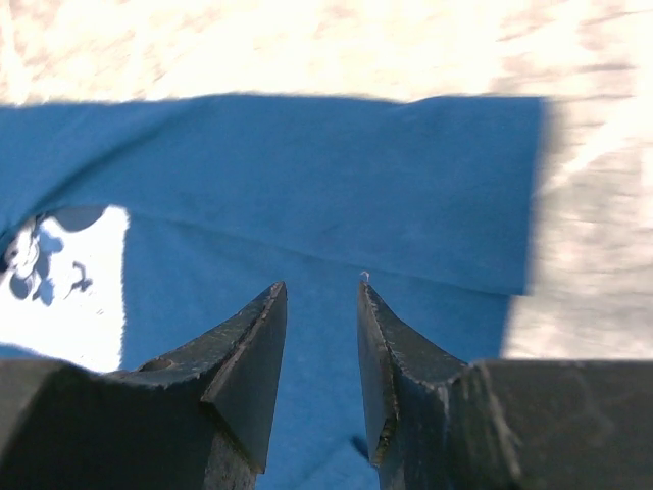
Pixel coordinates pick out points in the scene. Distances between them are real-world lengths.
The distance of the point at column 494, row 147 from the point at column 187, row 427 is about 18 centimetres.
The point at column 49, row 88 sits 31 centimetres from the camera.
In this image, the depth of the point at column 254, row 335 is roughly 10 centimetres.
